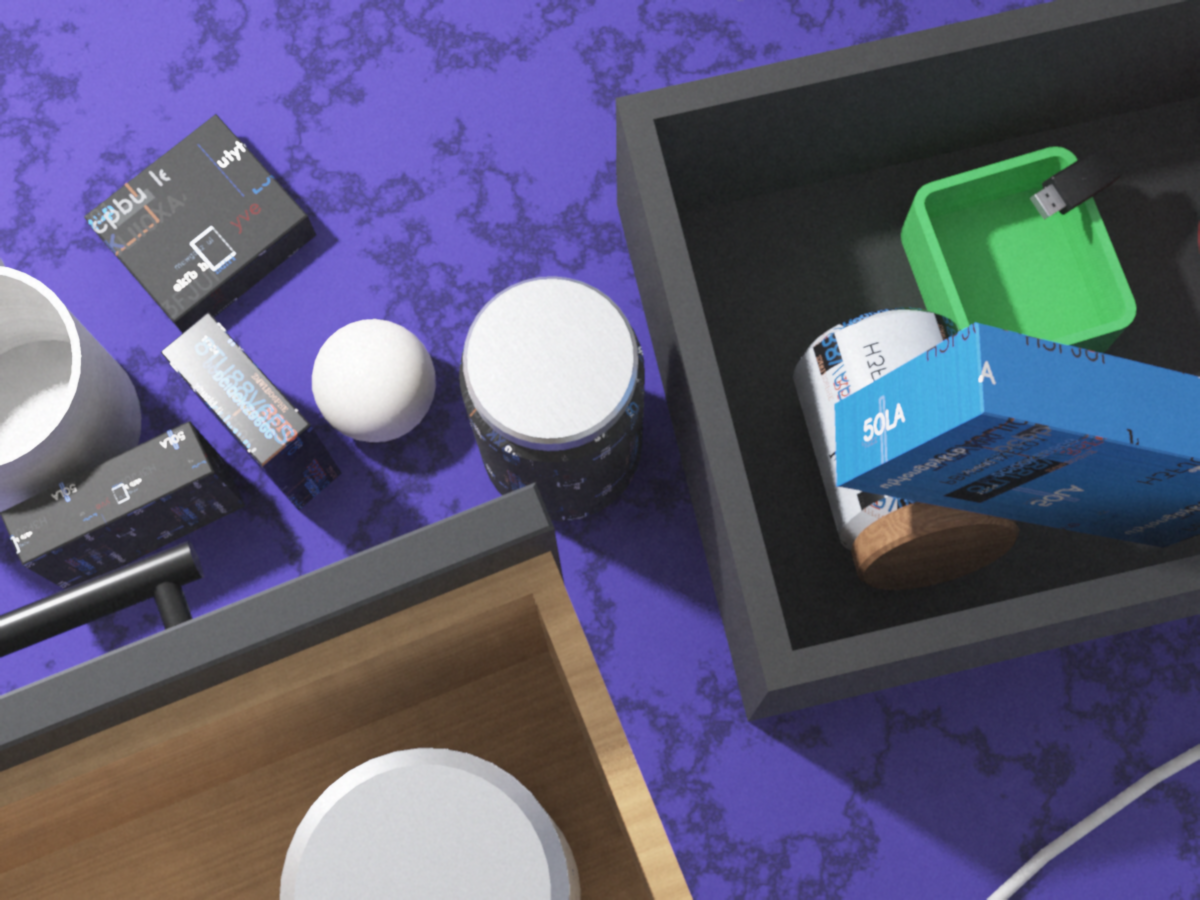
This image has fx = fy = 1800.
Please compare the box located at (252, 410) and pixel (1199, 115) and say which is nearer to the camera.
the box located at (252, 410)

Please compare pixel (19, 874) and pixel (342, 835) and say which is nearer to the camera.
pixel (342, 835)

Please compare the plug located at (1075, 184) and pixel (36, 853) and say which is nearer to the camera.
pixel (36, 853)

Please compare the tray located at (1017, 256) and pixel (1060, 593) and say which is nearer to the camera.
pixel (1060, 593)

What is the true 3D distance from the plug located at (1075, 184) to the tray located at (1017, 256)? A rough figure will do.
6 cm

What's the z-distance of the ball located at (373, 380) from the camera? A rough figure will do.
81 cm

Which object, pixel (1010, 2) or pixel (260, 401), has more distance to the camera?
pixel (1010, 2)

